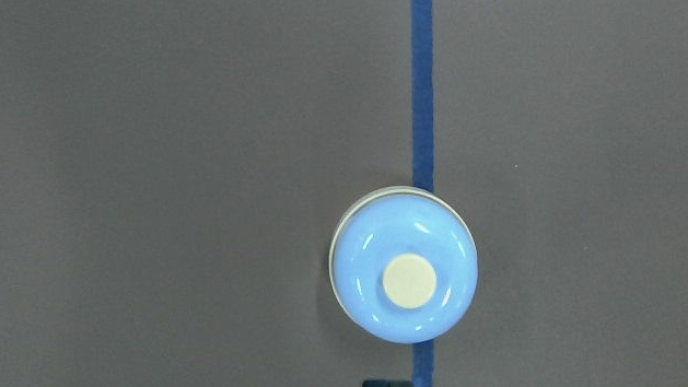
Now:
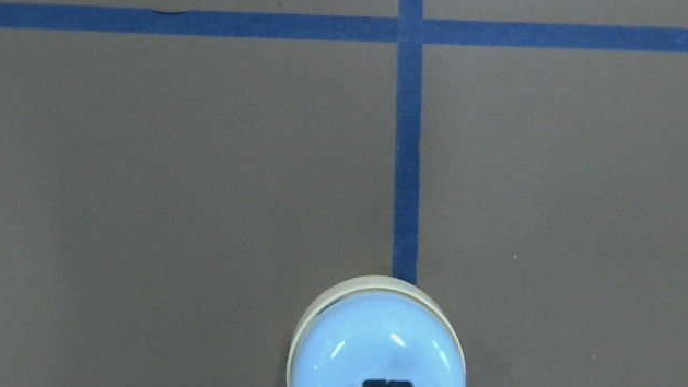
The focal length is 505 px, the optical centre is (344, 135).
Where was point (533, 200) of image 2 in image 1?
[530, 118]
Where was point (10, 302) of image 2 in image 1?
[99, 218]
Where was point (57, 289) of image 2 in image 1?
[136, 206]
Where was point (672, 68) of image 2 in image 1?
[647, 1]
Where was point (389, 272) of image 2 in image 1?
[410, 182]
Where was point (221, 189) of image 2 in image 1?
[267, 119]
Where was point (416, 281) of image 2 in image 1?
[433, 189]
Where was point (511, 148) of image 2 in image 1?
[510, 75]
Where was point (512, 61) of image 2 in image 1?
[509, 1]
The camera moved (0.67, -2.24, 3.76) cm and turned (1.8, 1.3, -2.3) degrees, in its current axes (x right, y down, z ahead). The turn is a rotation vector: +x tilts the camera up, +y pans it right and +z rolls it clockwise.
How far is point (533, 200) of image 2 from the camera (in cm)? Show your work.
In image 1: (530, 118)
Lens distortion: small
Without the rotation = (530, 118) rotated by (-1.8, -1.3, 2.3) degrees = (517, 141)
Disparity in y = 141 − 200 = -59 px
Pixels from centre = 141 − 135 = 6 px
Depth = (focal length × move down − pixels from centre × move ahead) / disparity = (505 × (-2.24) − 6 × 3.76) / (-59) = (-1131.2 − 22.56) / (-59) = -1153.76 / (-59) = 19.6 cm
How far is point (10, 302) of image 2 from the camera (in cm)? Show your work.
In image 1: (99, 218)
Lens distortion: small
Without the rotation = (99, 218) rotated by (-1.8, -1.3, 2.3) degrees = (80, 225)
Disparity in y = 225 − 302 = -77 px
Pixels from centre = 225 − 135 = 90 px
Depth = (focal length × move down − pixels from centre × move ahead) / disparity = (505 × (-2.24) − 90 × 3.76) / (-77) = (-1131.2 − 338.4) / (-77) = -1469.6 / (-77) = 19.1 cm
